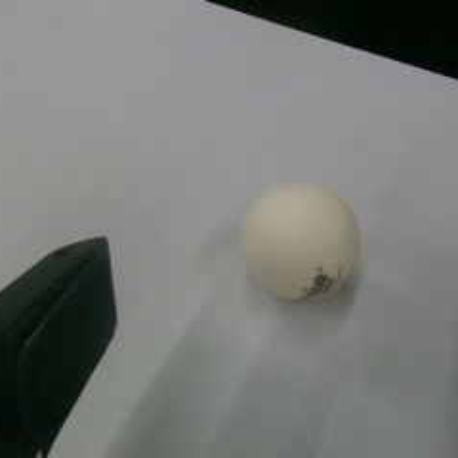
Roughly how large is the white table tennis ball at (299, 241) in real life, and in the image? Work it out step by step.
Real size: about 3.7 cm
Endpoints: (243, 241), (359, 241)
Size in the image = 359 - 243 = 116 px
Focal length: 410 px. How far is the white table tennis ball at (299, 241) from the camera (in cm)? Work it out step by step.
Distance from the camera = focal length * real size / size in the image = 410 * 3.7 / 116 = 13.1 cm
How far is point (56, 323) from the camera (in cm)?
6.1
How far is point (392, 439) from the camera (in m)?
0.121
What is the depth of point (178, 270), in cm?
15.4
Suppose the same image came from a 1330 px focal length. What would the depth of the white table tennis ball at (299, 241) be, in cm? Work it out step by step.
Distance from the camera = focal length * real size / size in the image = 1330 * 3.7 / 116 = 42.4 cm
